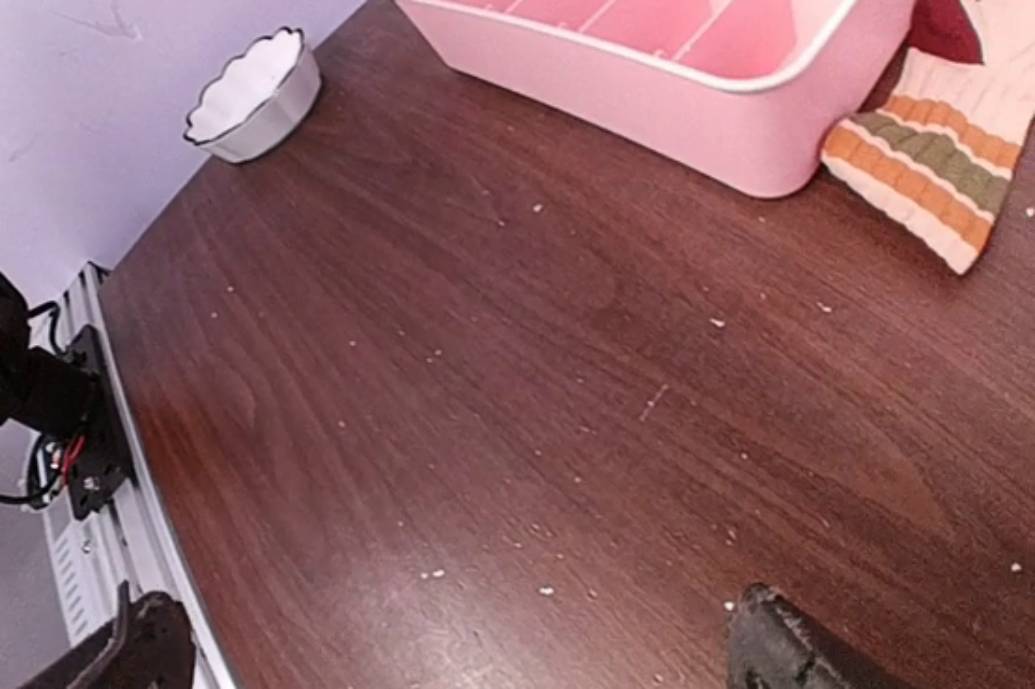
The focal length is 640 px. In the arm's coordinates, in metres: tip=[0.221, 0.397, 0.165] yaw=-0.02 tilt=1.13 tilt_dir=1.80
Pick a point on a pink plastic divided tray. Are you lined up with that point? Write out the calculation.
Pink plastic divided tray: at (634, 2)
Spot straight below the gripper: (653, 663)
Error right in the picture ≈ 0.069 m, after correcting for the viewing angle (in raw pixels, the point is left of the landing spot)
Error up in the picture ≈ 0.291 m
Picture right, in the arm's axes = (cos(yaw), sin(yaw)) = (cos(-0.02), sin(-0.02)) = (1.000, -0.020)
Picture up, in the arm's axes = (-sin(yaw), cos(yaw)) = (0.020, 1.000)
Move = error right × picture right + error up × picture up = 0.069 × (1.000, -0.020) + 0.291 × (0.020, 1.000) = (0.075, 0.290) m
Goal = tip + move = (0.221, 0.397) + (0.075, 0.290) = (0.296, 0.687) m
Length of the move = √(0.075² + 0.290²) = 0.300 m
Lined up (within 0.02 m)? 0.300 ≥ 0.02, so no
